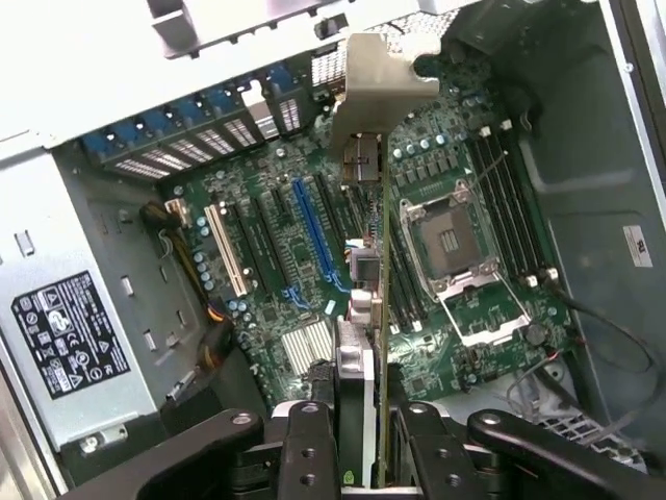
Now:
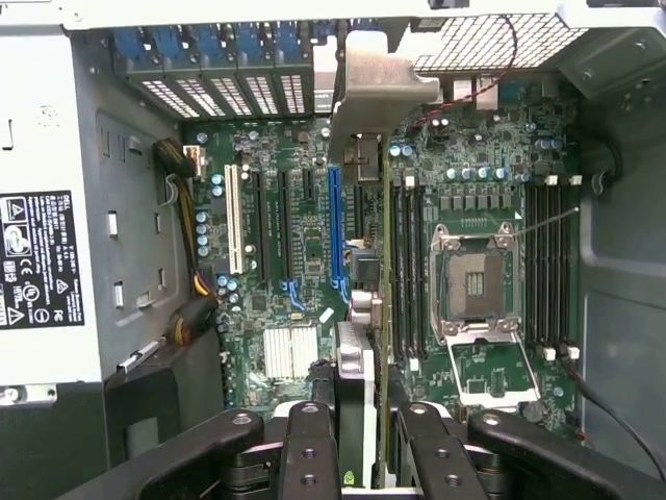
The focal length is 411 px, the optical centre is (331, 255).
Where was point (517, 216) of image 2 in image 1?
[467, 170]
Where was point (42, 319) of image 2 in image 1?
[97, 376]
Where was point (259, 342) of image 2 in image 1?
[280, 347]
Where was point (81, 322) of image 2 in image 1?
[127, 369]
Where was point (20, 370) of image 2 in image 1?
[92, 420]
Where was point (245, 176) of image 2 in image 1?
[223, 211]
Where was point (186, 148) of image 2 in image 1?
[168, 204]
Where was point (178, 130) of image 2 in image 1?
[157, 191]
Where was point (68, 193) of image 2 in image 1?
[86, 272]
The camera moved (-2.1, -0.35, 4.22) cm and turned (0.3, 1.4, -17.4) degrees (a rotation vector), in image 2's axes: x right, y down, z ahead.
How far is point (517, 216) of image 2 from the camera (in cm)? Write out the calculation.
In image 1: (467, 170)
Lens distortion: small
Without the rotation = (467, 170) rotated by (-0.3, -1.4, 17.4) degrees = (475, 216)
Parallax in x = 475 - 517 = -42 px
Pixels from centre = 475 - 331 = 144 px
Depth = (focal length * move right - pixels from centre * move ahead) / parallax = (411 * (-2.1) - 144 * 4.22) / (-42) = (-863.1 - 607.68) / (-42) = -1470.78 / (-42) = 35.0 cm
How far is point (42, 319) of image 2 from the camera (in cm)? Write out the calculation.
In image 1: (97, 376)
Lens distortion: small
Without the rotation = (97, 376) rotated by (-0.3, -1.4, 17.4) degrees = (57, 302)
Parallax in y = 302 - 319 = -17 px
Pixels from centre = 302 - 255 = 47 px
Depth = (focal length * move down - pixels from centre * move ahead) / parallax = (411 * (-0.35) - 47 * 4.22) / (-17) = (-143.85 - 198.34) / (-17) = -342.19 / (-17) = 20.1 cm
